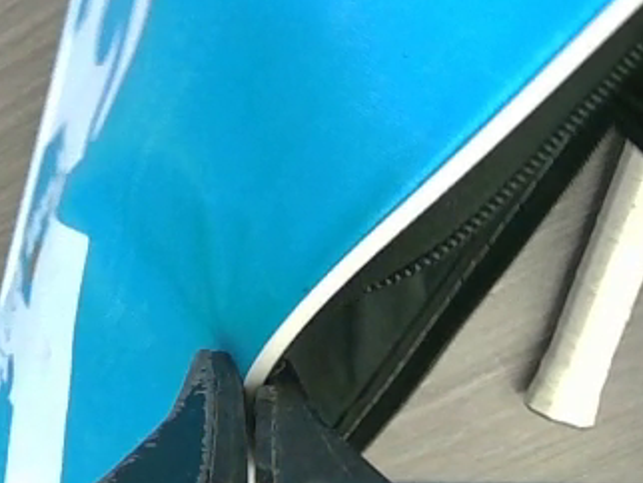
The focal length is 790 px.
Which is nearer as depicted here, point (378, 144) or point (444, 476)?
point (378, 144)

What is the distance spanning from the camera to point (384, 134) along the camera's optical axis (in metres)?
0.133

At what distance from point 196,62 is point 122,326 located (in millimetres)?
60

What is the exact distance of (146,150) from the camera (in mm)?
173

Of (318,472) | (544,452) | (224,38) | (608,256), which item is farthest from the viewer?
(544,452)

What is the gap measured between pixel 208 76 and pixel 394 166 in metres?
0.052

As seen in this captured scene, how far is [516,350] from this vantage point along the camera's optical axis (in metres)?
0.373

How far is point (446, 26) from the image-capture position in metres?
0.133

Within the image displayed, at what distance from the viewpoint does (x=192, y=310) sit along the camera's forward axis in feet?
0.510

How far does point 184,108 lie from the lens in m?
0.165

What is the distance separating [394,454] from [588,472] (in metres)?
0.091

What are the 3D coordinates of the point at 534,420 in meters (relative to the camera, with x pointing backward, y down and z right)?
(-0.375, 0.085, 0.100)

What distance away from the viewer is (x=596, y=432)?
0.374 metres

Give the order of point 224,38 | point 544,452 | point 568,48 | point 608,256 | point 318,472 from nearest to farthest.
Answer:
point 318,472 < point 568,48 < point 224,38 < point 608,256 < point 544,452

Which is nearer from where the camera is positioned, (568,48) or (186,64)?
(568,48)

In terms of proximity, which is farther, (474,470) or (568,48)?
(474,470)

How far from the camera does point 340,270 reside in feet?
0.428

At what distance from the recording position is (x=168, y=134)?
0.168m

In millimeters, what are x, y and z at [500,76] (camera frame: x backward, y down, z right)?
(-127, -26, 28)

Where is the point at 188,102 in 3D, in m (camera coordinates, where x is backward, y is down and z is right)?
(-0.165, -0.029, -0.028)

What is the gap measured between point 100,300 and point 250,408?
0.258 feet

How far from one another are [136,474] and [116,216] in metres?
0.102

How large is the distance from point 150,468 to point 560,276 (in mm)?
310
